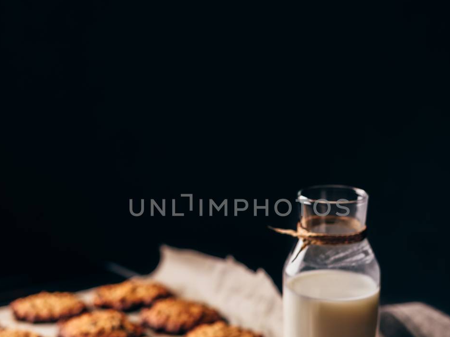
[request] What is the distance between the camera and the glass bottle of milk? (Unit: cm) Answer in JSON.
[reply] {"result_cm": 90.1}
[request] What is the distance between the camera and the rustic twine knot? (Unit: cm) Answer in JSON.
[reply] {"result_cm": 89.8}
[request] What is the distance between the camera and the point at x=332, y=56? (Unit: cm) Answer in JSON.
[reply] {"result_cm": 129.7}
[request] What is the distance between the camera and the point at x=363, y=332? (Unit: cm) Answer in JSON.
[reply] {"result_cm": 90.9}
[request] What is the distance between the camera and the point at x=336, y=197? (Unit: cm) Answer in JSON.
[reply] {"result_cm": 92.3}
[request] What is the distance between the camera and the point at x=341, y=99? (Unit: cm) Answer in JSON.
[reply] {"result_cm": 130.0}
